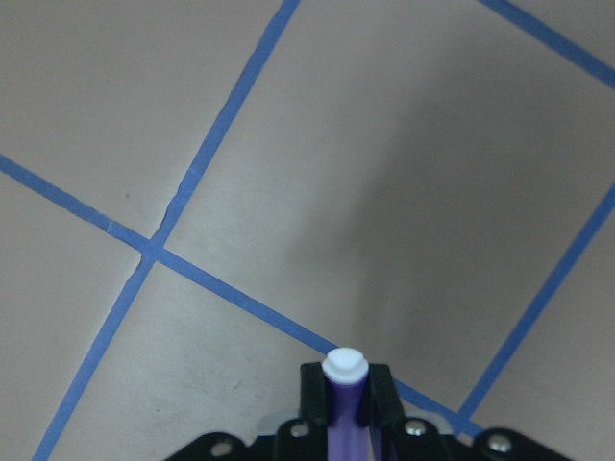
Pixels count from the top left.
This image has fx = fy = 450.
How much distance separates the camera from pixel (12, 189), in cm? Round it. Number only.

29

How much distance separates the camera from pixel (314, 182), in cm? Round it. Number only.

29

How much distance separates the camera from pixel (462, 411), in cm? Round it. Number only.

31

How much distance separates the camera from pixel (522, 404), in cm? Round it. Number only.

31

How much distance separates the camera from pixel (55, 321), in cm? Round it. Number only.

30

How much distance separates the camera from pixel (54, 36), in cm? Round it. Number only.

28

